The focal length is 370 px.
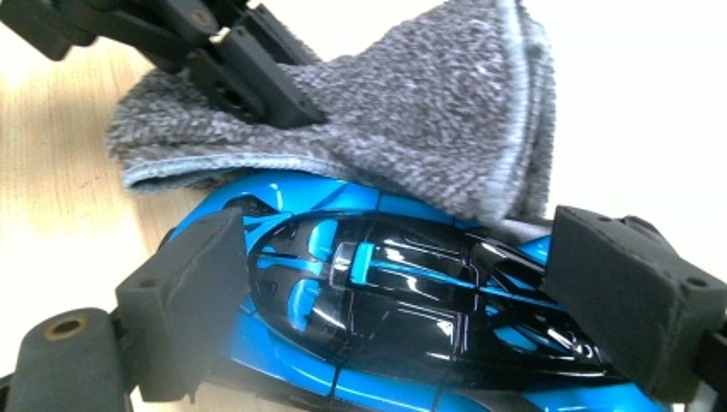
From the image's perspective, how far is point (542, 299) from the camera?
0.302 ft

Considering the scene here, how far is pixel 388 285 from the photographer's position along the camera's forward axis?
0.091 m

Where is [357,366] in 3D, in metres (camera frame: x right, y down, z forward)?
(-0.001, 0.039, 0.090)

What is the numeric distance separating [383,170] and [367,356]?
51mm

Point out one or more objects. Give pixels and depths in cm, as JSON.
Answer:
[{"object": "shiny blue-and-black toy car", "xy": [386, 301], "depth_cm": 9.1}]

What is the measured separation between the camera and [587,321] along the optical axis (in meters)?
0.073

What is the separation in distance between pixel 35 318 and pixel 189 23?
4.02 inches

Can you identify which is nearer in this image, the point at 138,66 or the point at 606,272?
the point at 606,272

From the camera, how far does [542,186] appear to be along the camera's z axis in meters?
0.114

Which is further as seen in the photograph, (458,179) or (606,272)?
(458,179)

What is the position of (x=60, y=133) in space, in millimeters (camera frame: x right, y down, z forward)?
(-128, -31, 156)

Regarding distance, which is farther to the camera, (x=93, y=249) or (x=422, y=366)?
(x=93, y=249)

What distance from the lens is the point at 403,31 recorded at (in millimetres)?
119

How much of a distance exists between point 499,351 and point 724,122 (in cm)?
18.9

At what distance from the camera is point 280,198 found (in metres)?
0.117

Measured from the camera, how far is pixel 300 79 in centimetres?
12.6

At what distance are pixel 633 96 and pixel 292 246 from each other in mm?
191

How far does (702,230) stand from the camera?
0.484 ft
